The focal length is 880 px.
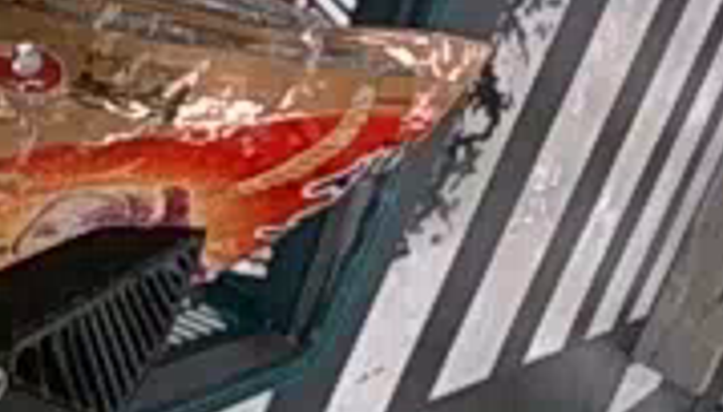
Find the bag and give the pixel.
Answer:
(131, 103)

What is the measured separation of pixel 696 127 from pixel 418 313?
283.0 centimetres

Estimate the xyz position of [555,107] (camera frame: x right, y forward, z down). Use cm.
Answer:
(68.7, 302.6, -34.9)

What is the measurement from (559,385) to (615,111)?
6.388 ft

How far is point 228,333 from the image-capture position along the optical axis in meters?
0.423

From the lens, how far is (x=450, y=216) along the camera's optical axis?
275.2cm

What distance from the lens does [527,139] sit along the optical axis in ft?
9.653

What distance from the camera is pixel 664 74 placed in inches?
153.91

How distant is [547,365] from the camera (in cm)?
450.4

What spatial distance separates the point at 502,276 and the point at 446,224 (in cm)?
73.4

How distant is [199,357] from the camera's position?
40.8 centimetres

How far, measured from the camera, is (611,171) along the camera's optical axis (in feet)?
12.830

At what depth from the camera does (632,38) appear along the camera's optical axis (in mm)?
3317

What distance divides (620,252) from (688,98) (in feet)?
3.008

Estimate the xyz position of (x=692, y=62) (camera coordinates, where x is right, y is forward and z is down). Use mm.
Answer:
(1671, 4204, -717)
